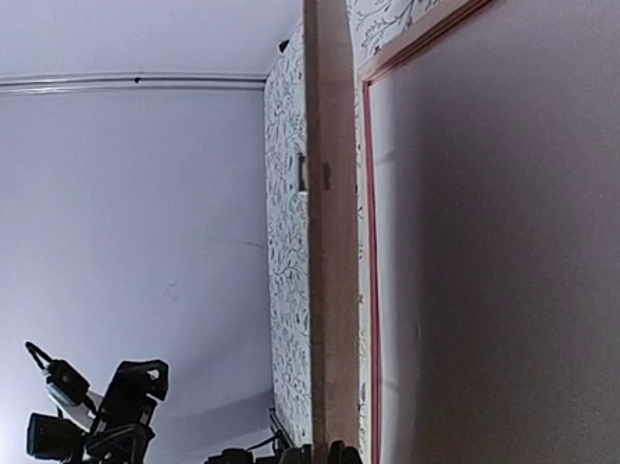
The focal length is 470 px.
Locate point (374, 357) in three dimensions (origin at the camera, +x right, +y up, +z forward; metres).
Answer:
(0.058, -0.114, 0.417)

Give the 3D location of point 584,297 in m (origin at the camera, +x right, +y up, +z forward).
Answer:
(0.130, -0.032, 0.198)

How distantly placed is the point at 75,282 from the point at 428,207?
81.8 centimetres

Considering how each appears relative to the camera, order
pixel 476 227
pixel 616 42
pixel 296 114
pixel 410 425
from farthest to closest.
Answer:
pixel 296 114
pixel 410 425
pixel 476 227
pixel 616 42

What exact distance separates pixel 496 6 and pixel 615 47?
0.094 meters

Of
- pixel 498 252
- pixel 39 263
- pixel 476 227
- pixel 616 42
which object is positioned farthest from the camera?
pixel 39 263

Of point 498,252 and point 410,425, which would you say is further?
point 410,425

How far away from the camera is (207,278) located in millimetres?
986

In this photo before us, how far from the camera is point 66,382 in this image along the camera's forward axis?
0.464 m

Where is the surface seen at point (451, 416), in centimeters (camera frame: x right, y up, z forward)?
(10.0, -13.2, 31.2)

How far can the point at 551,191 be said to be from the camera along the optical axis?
0.717 feet

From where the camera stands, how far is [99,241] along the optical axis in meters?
0.925

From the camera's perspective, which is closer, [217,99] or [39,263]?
[39,263]

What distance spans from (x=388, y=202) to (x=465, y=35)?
166 millimetres

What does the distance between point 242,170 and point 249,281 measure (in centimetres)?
24.0

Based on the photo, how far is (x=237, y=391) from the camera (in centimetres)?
99.4

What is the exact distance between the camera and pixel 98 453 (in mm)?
434

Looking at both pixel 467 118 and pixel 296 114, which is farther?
pixel 296 114

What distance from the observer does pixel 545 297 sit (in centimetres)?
22.5

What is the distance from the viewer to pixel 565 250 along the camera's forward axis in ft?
0.690

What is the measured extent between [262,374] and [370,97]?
758mm

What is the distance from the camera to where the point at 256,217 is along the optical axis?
1.018 metres

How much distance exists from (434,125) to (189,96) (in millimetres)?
780
